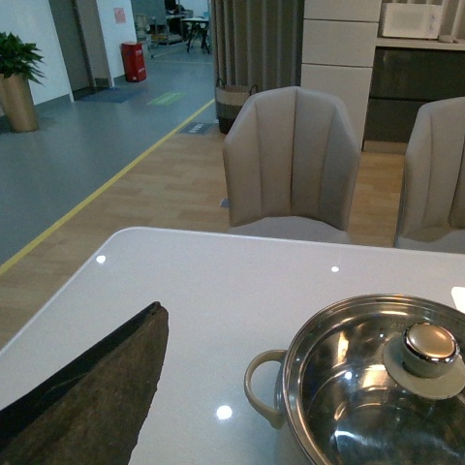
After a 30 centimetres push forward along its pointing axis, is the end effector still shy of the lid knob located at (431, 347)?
Nope.

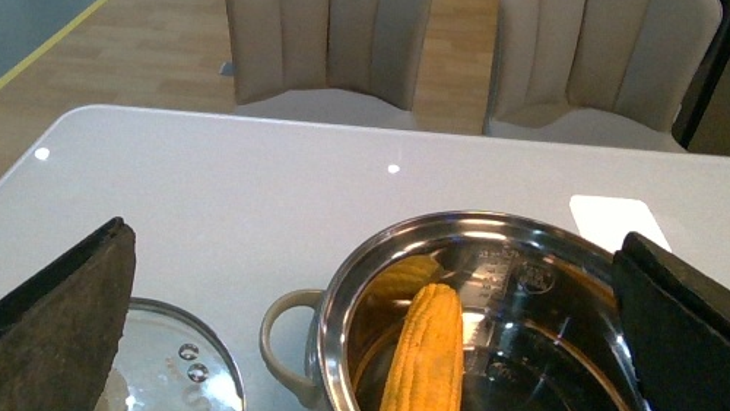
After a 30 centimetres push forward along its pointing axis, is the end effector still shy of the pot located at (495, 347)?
Nope.

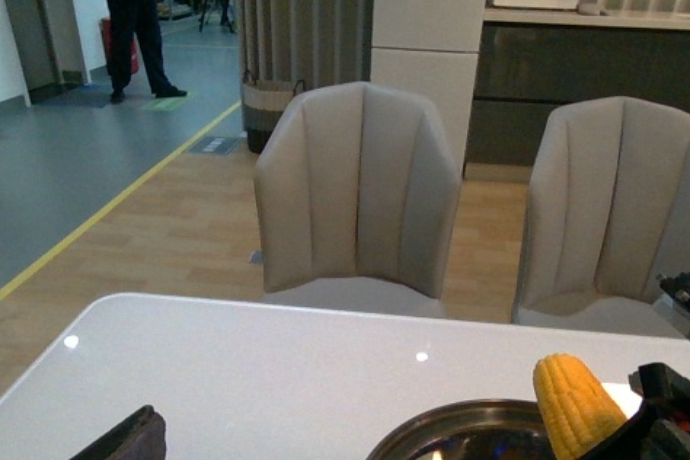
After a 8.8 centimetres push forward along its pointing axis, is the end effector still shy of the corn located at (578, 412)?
Yep.

